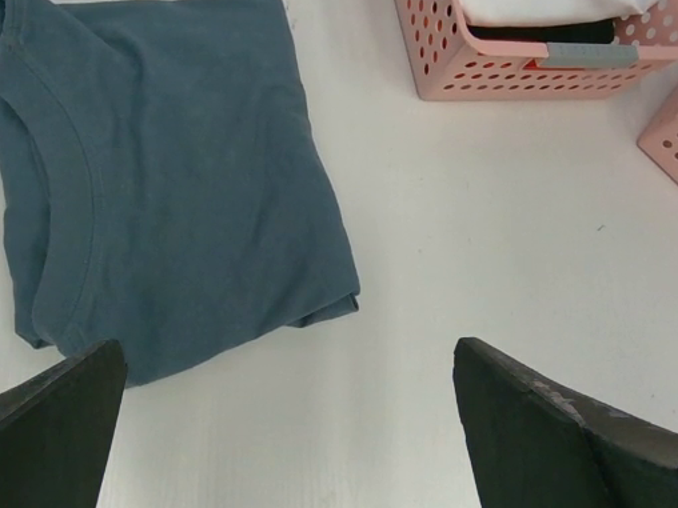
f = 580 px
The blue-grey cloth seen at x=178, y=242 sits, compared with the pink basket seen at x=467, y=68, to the left in the photo.
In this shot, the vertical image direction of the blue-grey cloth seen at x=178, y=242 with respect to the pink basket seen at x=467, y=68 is down.
